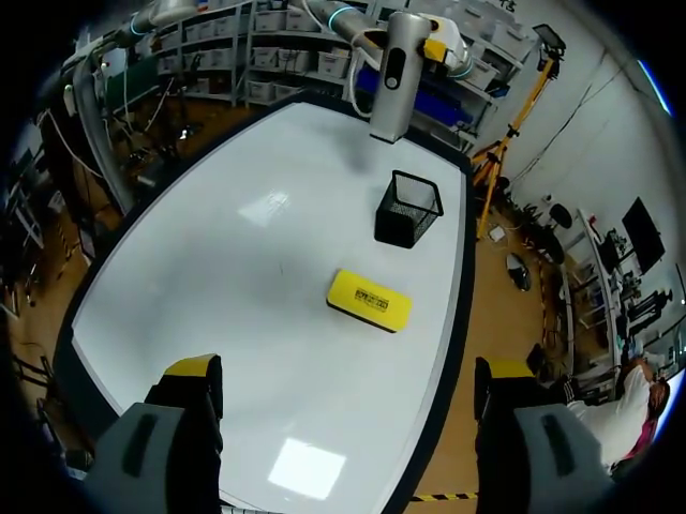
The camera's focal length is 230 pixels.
depth from camera for the spot at pixel (332, 229)
Reply in plain English.
Answer:
The picture puts the spot at pixel (332, 229) at a depth of 365 mm.
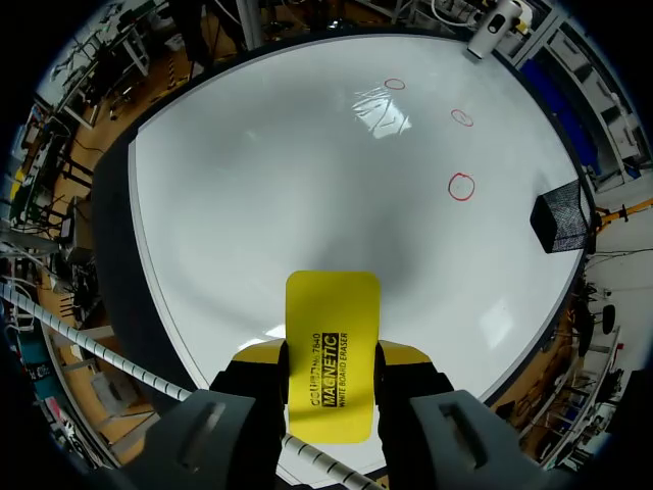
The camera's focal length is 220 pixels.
depth from camera for the spot at pixel (492, 211)
Reply in plain English.
Answer:
The picture puts the spot at pixel (492, 211) at a depth of 206 mm.
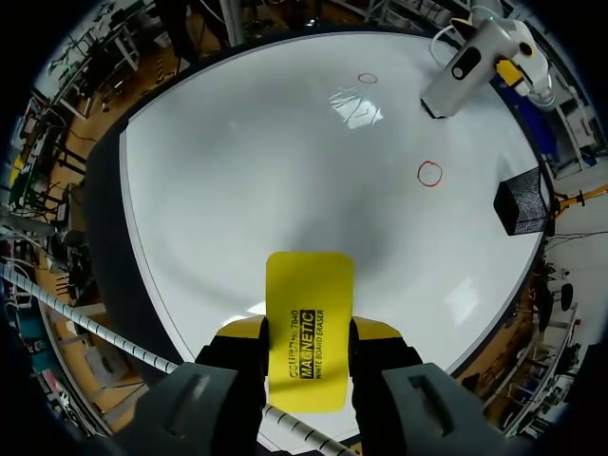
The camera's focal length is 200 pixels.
depth from camera for the spot at pixel (310, 91)
Reply in plain English.
Answer:
The picture puts the spot at pixel (310, 91) at a depth of 211 mm.
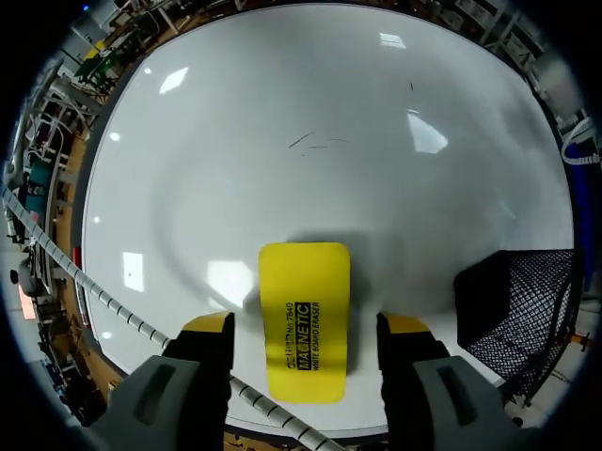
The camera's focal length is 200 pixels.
depth from camera for the spot at pixel (169, 224)
Reply in plain English.
Answer:
The picture puts the spot at pixel (169, 224) at a depth of 139 mm.
